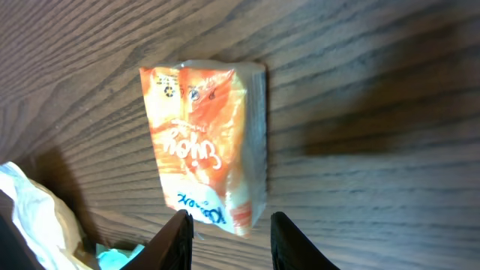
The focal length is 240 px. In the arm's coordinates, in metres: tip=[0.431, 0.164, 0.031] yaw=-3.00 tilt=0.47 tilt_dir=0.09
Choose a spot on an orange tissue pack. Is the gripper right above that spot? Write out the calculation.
Orange tissue pack: at (204, 94)
Where the gripper would land: (253, 200)
Error right in the image ~ -0.021 m
Error up in the image ~ 0.045 m
Image right, in the arm's axes = (cos(yaw), sin(yaw)) = (cos(-3.00), sin(-3.00)) = (-0.990, -0.141)
Image up, in the arm's axes = (-sin(yaw), cos(yaw)) = (0.141, -0.990)
Move = error right * image right + error up * image up = -0.021 * (-0.990, -0.141) + 0.045 * (0.141, -0.990) = (0.027, -0.042) m
New position = tip + move = (0.431, 0.164) + (0.027, -0.042) = (0.458, 0.122) m
Length of the move = sqrt(0.027**2 + (-0.042)**2) = 0.050 m
Lined up (within 0.02 m)? 0.050 >= 0.02, so no
